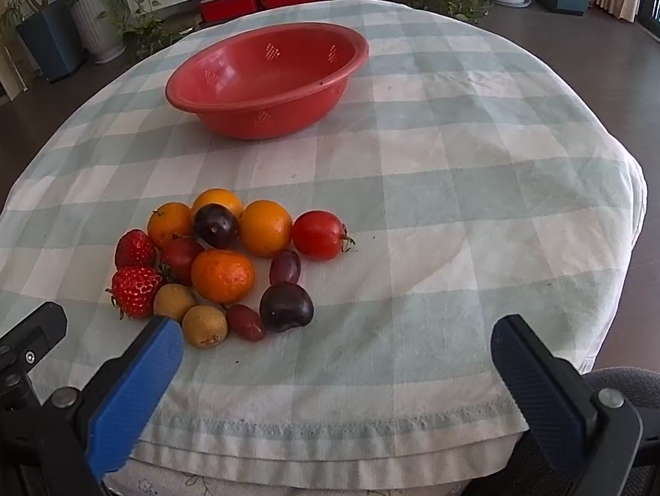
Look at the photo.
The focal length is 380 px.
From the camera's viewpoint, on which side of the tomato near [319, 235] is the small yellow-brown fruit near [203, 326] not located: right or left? Right
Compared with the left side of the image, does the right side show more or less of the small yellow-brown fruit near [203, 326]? Less
